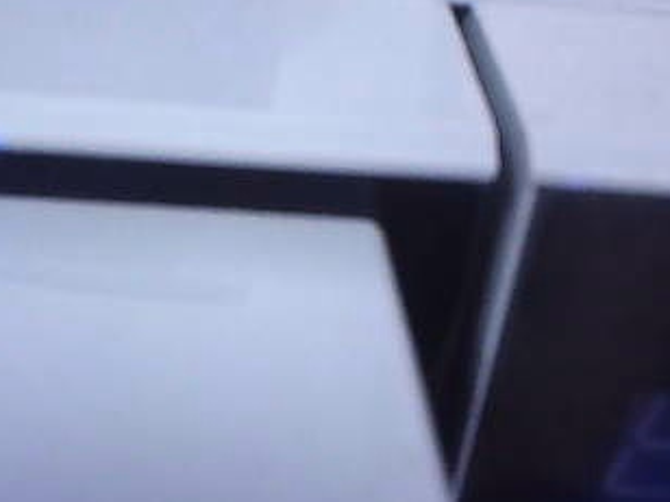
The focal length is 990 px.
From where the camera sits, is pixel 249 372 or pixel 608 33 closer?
pixel 249 372

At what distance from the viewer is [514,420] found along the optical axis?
0.09 m

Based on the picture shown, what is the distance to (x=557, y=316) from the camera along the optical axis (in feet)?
0.28

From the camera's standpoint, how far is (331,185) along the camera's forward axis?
76mm

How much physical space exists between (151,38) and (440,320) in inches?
1.42

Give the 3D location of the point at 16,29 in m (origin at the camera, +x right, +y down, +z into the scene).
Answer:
(-0.029, -0.020, 0.087)

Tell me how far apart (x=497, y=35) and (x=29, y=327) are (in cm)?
5.5

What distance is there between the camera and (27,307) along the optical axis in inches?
2.55

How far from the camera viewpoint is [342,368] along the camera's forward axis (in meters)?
0.06

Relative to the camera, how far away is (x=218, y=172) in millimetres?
75

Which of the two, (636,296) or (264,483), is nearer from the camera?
(264,483)

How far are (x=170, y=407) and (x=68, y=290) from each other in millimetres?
13

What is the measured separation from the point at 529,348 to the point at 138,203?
0.04 m

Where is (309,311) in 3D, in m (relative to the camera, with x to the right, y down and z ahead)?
(-0.002, 0.004, 0.068)

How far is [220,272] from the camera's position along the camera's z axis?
0.232 feet

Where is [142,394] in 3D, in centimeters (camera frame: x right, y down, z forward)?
(-1.2, 0.9, 6.0)

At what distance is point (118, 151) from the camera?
7.4cm

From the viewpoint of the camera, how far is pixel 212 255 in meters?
0.07

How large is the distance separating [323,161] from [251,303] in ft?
0.04

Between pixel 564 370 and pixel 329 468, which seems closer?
pixel 329 468

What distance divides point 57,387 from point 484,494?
52 mm
